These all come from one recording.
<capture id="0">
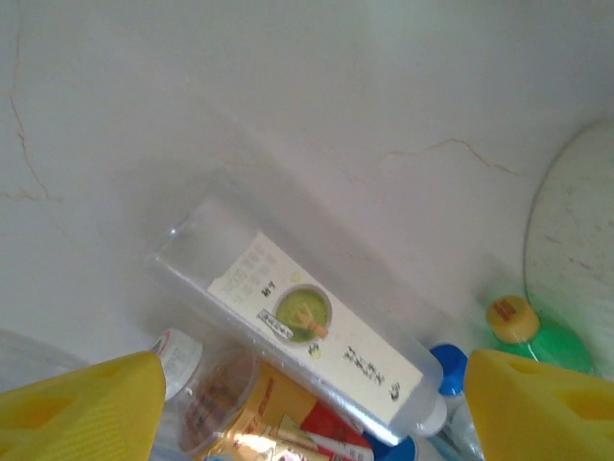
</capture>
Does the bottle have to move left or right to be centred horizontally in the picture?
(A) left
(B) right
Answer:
(A) left
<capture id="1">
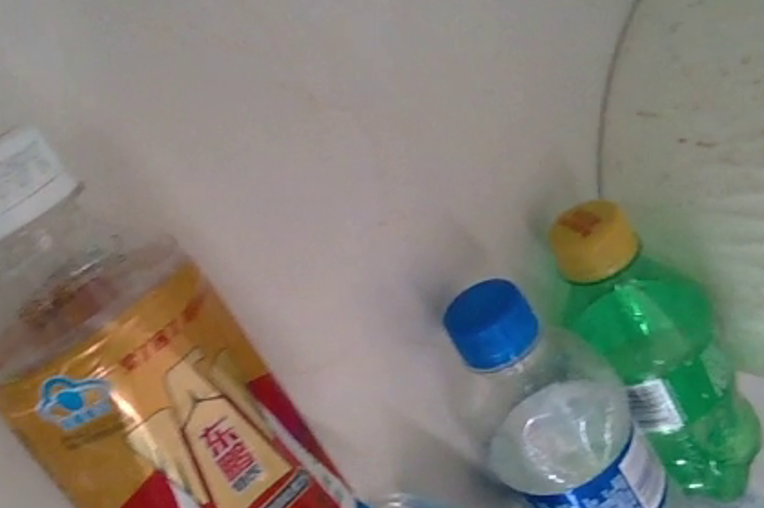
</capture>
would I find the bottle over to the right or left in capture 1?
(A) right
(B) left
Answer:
(A) right
